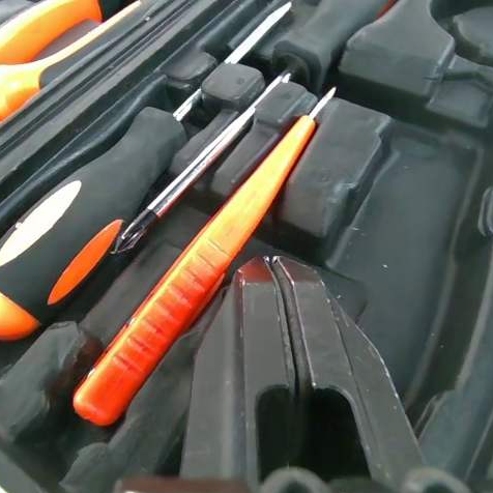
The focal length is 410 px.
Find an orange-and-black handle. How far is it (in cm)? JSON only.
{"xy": [44, 249], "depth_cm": 10.6}
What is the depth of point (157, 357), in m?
0.093
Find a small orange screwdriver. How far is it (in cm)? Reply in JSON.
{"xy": [198, 270], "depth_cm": 10.0}
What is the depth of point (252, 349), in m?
0.062
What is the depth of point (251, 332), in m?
0.065
